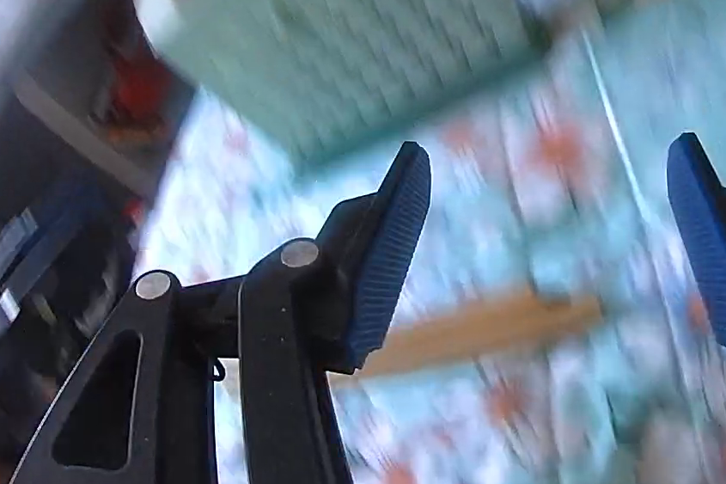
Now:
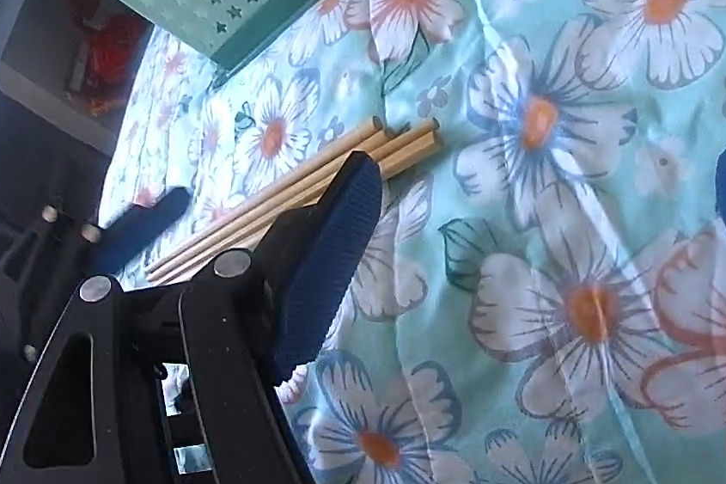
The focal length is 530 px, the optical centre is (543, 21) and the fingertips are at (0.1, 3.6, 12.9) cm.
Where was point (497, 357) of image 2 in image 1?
out of view
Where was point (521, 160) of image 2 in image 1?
[687, 338]
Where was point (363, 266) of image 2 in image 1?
[518, 422]
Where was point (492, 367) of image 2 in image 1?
out of view
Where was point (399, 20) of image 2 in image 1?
[545, 179]
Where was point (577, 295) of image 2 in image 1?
out of view
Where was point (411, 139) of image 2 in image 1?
[570, 311]
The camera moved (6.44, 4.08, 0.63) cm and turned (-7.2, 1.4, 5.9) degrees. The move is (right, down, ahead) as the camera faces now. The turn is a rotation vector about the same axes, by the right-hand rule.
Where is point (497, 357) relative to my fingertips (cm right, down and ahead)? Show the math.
In image 1: out of view, so can't triangulate
Depth ≈ 13.2 cm
Right of the camera ≈ -1.3 cm
Down from the camera ≈ 9.8 cm
From the fingertips = (right, down, depth) − fingertips = (-1.3, 9.8, 13.2) − (0.1, 3.6, 12.9) = (-1.4, 6.2, 0.3) cm
Is that point where the fingertips would close? no
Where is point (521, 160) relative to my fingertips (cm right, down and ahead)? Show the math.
In image 1: (687, 338)
Lens distortion: too large to triangulate
Depth ≈ 16.6 cm
Right of the camera = (x − centre x) × depth / focal length = (521 − 543) × 16.6 / 530 = -0.7 cm
Down from the camera = (y − centre y) × depth / focal length = (160 − 21) × 16.6 / 530 = 4.4 cm
From the fingertips = (right, down, depth) − fingertips = (-0.7, 4.4, 16.6) − (0.1, 3.6, 12.9) = (-0.8, 0.8, 3.7) cm
Is that point where the fingertips would close? no
